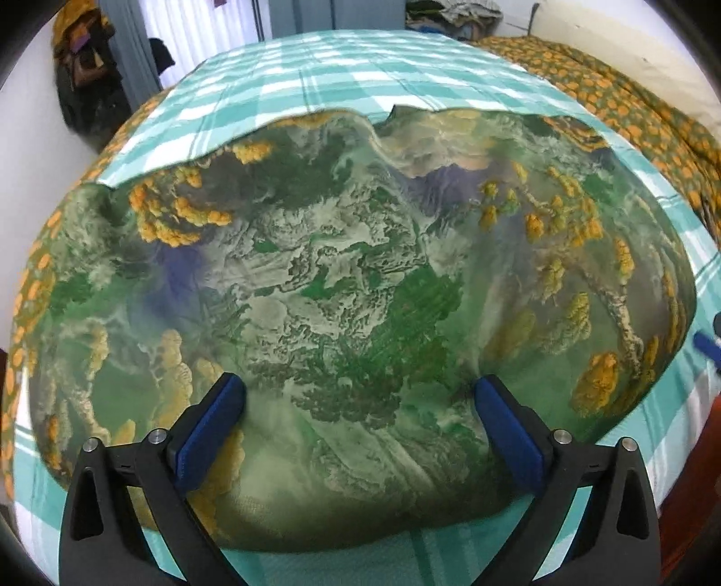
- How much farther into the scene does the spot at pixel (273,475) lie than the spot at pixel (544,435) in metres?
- 0.022 m
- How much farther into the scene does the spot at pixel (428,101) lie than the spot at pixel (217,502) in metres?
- 0.248 m
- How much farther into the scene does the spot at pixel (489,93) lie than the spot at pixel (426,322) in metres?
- 0.267 m
